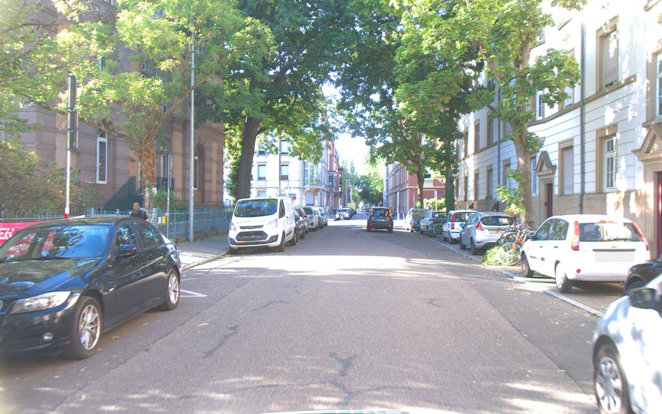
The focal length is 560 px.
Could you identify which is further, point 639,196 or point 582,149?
point 582,149

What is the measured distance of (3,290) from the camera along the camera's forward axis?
17.3ft

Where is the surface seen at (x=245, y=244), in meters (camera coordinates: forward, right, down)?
(19.42, -3.16, 1.35)

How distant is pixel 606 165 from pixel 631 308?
15.7 meters

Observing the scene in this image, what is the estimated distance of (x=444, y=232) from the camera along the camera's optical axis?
28.0m

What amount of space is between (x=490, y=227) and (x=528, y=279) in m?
6.80

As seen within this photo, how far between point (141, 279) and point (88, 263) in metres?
0.78

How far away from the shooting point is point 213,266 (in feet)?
50.5

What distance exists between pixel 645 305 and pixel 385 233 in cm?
2832

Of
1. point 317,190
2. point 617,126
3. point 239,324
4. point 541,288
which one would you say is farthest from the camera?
point 317,190

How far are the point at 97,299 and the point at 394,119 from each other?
37935 millimetres

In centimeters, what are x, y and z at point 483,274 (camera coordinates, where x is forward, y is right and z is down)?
(1338, 353, 162)

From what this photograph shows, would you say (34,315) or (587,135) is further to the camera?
(587,135)

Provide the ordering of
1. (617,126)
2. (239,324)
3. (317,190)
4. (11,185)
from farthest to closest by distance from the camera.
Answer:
(317,190)
(617,126)
(11,185)
(239,324)

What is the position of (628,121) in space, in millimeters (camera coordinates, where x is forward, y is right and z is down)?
(16248, 8518, -2280)

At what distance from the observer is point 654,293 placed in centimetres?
358

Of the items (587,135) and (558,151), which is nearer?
(587,135)

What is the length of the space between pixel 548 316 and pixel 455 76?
10.6m

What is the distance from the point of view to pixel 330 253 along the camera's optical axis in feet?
61.4

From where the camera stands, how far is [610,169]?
17981mm

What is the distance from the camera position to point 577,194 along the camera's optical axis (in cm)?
1999

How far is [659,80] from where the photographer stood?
14892 mm

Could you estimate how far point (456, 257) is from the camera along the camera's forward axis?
18187mm
